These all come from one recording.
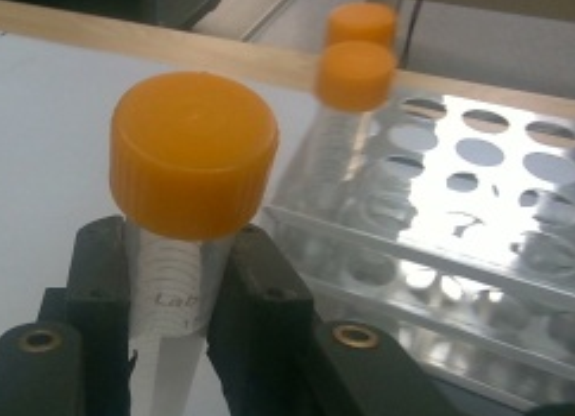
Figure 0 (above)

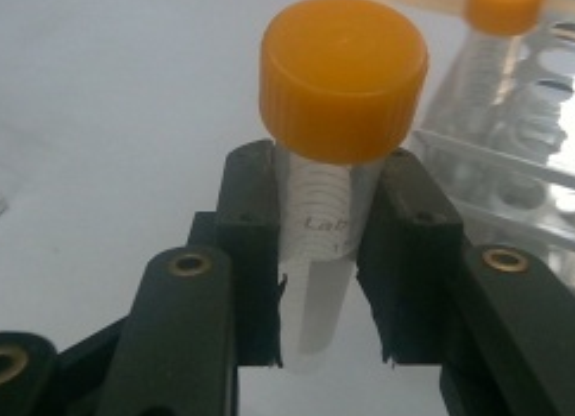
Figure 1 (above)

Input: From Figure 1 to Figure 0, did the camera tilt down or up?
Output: Up.
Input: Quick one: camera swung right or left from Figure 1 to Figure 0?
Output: Right.
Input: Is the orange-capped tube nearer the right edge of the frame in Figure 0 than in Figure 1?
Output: No.
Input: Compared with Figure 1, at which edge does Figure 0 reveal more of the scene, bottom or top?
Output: Top.
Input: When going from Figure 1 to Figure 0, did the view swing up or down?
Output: Up.
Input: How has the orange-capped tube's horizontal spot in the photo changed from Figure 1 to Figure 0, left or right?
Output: Left.
